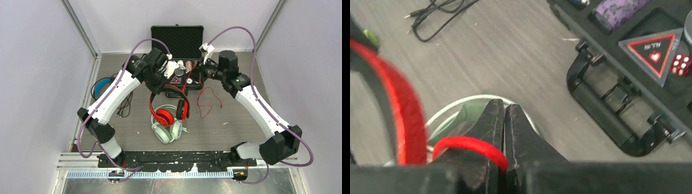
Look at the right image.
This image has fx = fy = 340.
> Where along the depth axis is the spot at (542, 41), counting from the camera in millimetres? Number only.
487
> What's the range from the camera to the spot at (582, 4) in millimetres? Number only.
420
> How far is the spot at (570, 24) from where the picture was taken in millimetres? Number only.
433
